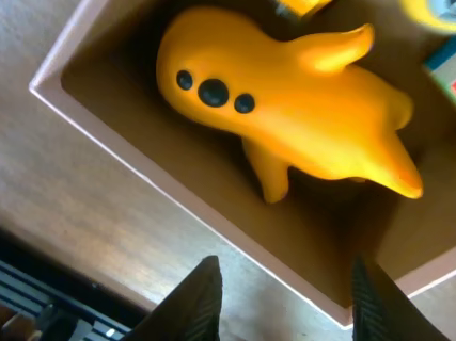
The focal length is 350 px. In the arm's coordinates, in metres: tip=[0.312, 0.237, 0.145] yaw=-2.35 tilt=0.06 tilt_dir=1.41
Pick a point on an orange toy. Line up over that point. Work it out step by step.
Orange toy: at (316, 115)
Spot straight below the gripper: (286, 136)
Error right in the image: about 0.015 m
Error up in the image: about 0.011 m
Image right, in the arm's axes = (cos(yaw), sin(yaw)) = (cos(-2.35), sin(-2.35)) = (-0.703, -0.711)
Image up, in the arm's axes = (-sin(yaw), cos(yaw)) = (0.711, -0.703)
Move = error right * image right + error up * image up = 0.015 * (-0.703, -0.711) + 0.011 * (0.711, -0.703) = (-0.003, -0.018) m
Goal = tip + move = (0.312, 0.237) + (-0.003, -0.018) = (0.309, 0.219) m
Length of the move = sqrt((-0.003)^2 + (-0.018)^2) = 0.018 m
Already lined up (within 0.02 m)? 0.018 < 0.02, so yes
